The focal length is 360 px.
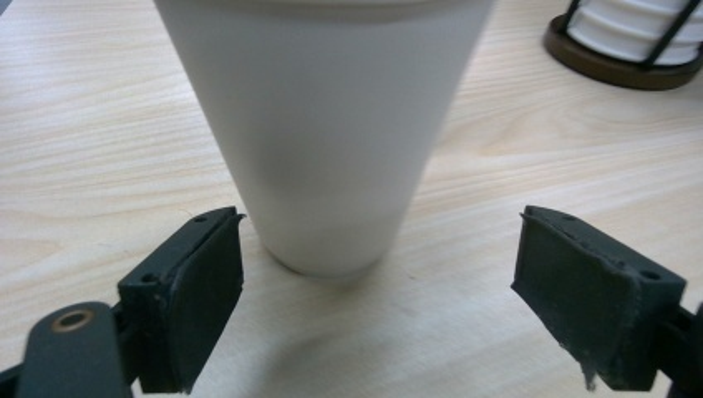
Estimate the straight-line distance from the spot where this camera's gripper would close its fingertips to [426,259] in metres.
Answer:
0.045

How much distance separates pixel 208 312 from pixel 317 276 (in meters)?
0.066

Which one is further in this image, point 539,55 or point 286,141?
point 539,55

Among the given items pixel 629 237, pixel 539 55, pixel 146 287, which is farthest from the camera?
pixel 539 55

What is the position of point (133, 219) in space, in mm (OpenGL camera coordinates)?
(-94, -9, -155)

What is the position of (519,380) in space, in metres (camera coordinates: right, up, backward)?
(0.056, -0.060, -0.118)

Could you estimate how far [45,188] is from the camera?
0.540 ft

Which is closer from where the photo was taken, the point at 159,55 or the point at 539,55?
the point at 159,55

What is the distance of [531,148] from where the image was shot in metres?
0.200

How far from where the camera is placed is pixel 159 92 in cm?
22.1

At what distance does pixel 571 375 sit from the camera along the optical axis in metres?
0.120

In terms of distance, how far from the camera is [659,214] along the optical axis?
0.171m

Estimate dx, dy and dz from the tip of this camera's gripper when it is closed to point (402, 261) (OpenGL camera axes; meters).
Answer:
(0.011, -0.018, -0.034)

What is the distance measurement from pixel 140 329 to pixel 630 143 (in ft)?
0.828

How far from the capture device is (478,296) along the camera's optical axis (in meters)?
0.139

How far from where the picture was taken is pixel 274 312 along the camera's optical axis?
130 millimetres

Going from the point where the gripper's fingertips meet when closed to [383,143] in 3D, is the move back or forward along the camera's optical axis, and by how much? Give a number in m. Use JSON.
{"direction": "back", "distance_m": 0.027}

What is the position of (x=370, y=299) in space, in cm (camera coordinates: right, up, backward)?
(0.7, -3.8, -13.6)

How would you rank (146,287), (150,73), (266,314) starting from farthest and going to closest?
1. (150,73)
2. (266,314)
3. (146,287)

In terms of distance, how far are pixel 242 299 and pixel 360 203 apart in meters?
0.063

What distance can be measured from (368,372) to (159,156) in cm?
14.5

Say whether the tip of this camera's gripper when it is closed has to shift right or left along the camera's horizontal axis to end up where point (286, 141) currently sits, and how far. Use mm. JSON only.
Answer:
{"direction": "left", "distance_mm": 25}

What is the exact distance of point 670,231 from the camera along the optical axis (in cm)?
16.5

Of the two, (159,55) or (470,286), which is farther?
(159,55)

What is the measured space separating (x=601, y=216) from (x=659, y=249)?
0.083ft

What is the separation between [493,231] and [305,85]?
121 mm

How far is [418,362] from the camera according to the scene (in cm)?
12.1
